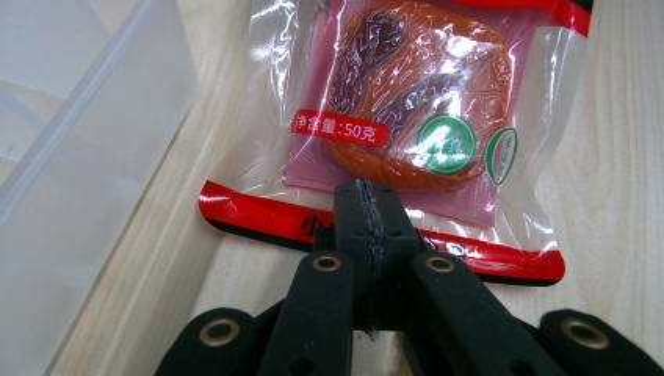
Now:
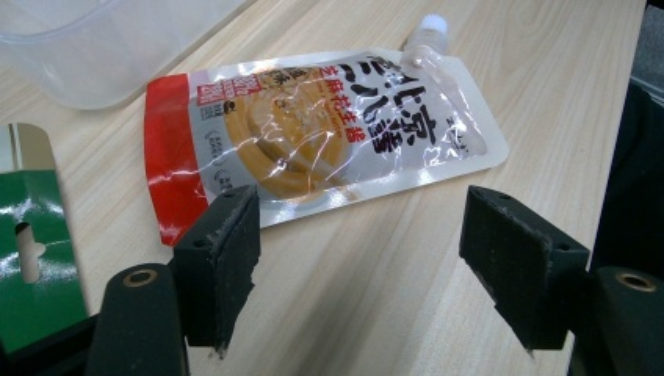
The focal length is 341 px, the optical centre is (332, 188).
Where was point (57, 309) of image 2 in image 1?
out of view
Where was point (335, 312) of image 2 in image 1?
out of view
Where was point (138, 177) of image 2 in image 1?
out of view
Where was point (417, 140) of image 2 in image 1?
out of view
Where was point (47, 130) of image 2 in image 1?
out of view
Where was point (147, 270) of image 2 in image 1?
on the gripper
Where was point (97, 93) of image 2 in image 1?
out of view
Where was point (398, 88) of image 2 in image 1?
out of view
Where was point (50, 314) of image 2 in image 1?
out of view
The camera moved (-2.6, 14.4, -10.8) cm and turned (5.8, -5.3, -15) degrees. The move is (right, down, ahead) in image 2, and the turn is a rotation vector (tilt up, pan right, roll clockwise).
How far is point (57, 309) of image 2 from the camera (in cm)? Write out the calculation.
In image 1: out of view, so can't triangulate
Estimated depth: about 12.3 cm
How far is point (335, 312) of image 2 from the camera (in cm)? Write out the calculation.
In image 1: out of view, so can't triangulate
Estimated depth: about 13.5 cm
